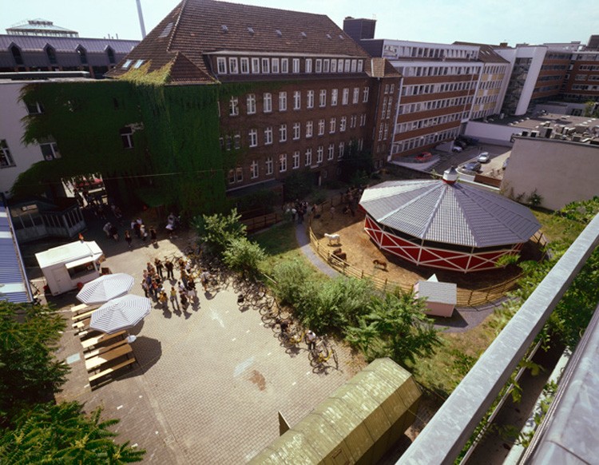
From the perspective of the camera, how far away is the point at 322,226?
30016mm

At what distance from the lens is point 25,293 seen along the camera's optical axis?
15.2 m

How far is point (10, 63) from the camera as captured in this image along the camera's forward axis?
143 feet

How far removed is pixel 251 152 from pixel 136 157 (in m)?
10.4

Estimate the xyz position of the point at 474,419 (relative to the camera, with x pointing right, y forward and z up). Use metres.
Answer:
(0.78, 1.51, -0.83)

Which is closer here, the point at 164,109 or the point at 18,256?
the point at 18,256

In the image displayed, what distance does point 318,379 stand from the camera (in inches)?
601

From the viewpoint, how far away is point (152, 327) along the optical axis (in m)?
18.2

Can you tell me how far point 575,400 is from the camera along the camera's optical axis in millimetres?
1239

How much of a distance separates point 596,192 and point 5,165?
47.7 meters

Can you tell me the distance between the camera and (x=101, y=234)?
2767 cm

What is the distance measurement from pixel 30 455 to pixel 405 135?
50.2 metres

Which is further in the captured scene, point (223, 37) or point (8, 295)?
point (223, 37)

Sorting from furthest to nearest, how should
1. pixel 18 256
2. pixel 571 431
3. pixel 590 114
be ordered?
pixel 590 114
pixel 18 256
pixel 571 431

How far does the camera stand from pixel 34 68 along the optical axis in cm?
4562

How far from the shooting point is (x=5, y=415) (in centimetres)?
904

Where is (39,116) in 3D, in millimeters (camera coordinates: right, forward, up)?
(-19562, 25531, 8744)

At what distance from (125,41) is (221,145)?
38.1 m

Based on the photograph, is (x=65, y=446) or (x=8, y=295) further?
(x=8, y=295)

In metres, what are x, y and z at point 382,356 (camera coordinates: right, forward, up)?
(3.52, 14.32, -5.24)

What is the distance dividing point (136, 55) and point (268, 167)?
52.1 feet

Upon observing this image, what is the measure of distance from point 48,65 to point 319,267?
48965mm

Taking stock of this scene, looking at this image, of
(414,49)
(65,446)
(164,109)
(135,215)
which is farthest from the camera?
(414,49)
